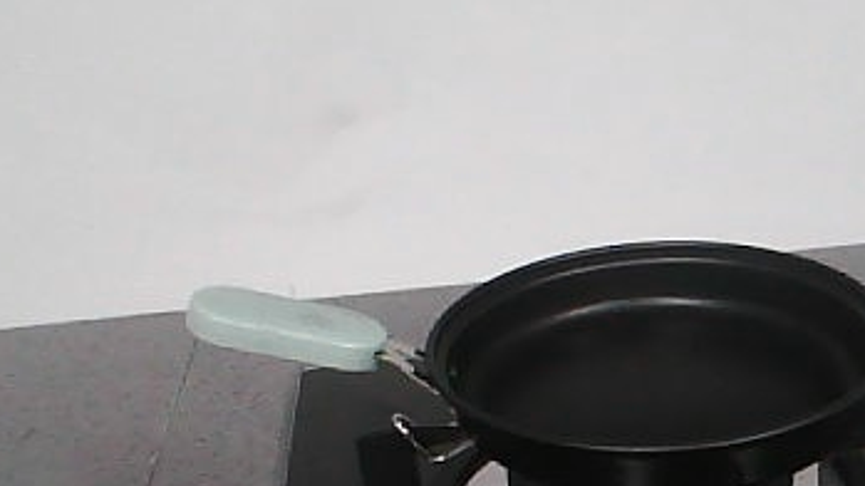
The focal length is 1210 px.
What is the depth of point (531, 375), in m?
0.463
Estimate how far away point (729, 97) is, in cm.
68.1
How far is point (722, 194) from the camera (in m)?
0.709
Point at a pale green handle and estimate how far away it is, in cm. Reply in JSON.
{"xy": [268, 326], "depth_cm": 39.5}
